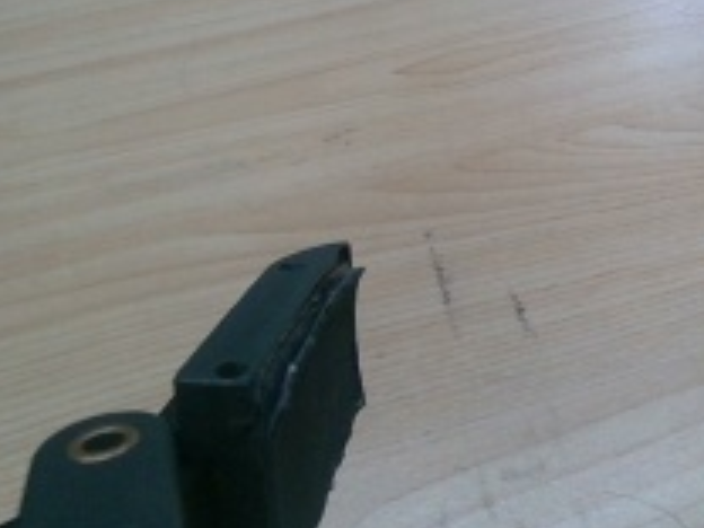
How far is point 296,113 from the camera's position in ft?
0.94

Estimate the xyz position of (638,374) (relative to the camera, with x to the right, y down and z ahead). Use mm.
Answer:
(84, 33, 205)

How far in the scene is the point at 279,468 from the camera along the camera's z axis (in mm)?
77

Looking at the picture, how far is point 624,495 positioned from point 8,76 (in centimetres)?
28.1

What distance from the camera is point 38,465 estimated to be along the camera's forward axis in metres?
0.07

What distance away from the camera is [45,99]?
31.0cm

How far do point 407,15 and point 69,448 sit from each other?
271 mm

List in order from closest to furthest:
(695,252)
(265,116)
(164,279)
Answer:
(695,252)
(164,279)
(265,116)

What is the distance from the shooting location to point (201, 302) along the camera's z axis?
244 mm

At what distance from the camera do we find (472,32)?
0.30 meters

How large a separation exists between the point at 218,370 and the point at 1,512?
6.71 inches

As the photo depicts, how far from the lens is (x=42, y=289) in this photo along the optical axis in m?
0.26

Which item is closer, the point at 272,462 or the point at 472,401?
the point at 272,462

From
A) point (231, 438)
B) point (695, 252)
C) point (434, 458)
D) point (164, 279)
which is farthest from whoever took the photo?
point (164, 279)

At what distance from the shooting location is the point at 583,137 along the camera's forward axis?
259mm

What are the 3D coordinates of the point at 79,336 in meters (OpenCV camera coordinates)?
(-0.081, 0.022, 0.245)

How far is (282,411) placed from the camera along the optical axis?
77mm

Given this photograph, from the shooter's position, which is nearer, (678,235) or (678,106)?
(678,235)

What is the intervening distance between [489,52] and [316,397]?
0.769ft

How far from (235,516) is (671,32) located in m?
0.28

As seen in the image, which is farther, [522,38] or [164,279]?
[522,38]

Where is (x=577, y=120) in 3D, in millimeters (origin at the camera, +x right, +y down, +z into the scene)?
(84, -54, 263)

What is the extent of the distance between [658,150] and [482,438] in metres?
0.12
